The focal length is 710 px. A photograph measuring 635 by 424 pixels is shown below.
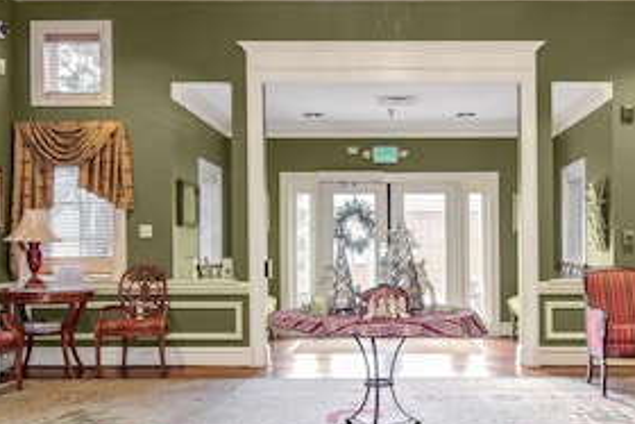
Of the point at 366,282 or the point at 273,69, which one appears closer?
the point at 273,69

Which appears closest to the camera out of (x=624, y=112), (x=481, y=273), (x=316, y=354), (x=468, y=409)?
(x=468, y=409)

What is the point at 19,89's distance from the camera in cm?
676

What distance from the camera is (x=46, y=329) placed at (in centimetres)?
605

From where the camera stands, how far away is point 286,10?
6.58 m

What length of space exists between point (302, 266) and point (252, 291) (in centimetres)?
494

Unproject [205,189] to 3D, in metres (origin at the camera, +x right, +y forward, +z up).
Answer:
(-1.44, 9.68, 0.28)

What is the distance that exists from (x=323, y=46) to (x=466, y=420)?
3.65 metres

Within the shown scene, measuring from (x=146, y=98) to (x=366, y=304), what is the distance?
335cm

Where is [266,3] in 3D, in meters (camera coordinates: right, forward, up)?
(-0.43, 6.60, 1.87)

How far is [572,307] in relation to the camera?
6.26 m

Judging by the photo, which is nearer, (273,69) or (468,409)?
(468,409)

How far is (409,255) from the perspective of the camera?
11.1 metres

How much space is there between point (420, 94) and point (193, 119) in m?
2.79

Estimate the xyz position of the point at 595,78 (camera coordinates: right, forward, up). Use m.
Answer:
(2.53, 6.29, 1.21)

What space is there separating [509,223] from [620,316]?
17.7 ft

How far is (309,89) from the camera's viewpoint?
891cm

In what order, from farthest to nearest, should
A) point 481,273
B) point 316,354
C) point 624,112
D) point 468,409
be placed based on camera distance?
1. point 481,273
2. point 316,354
3. point 624,112
4. point 468,409

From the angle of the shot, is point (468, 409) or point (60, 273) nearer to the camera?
point (468, 409)

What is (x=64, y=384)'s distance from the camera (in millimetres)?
5906

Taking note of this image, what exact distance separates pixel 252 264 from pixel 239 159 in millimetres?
954

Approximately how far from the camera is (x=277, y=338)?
9.41 m

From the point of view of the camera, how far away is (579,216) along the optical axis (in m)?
8.90
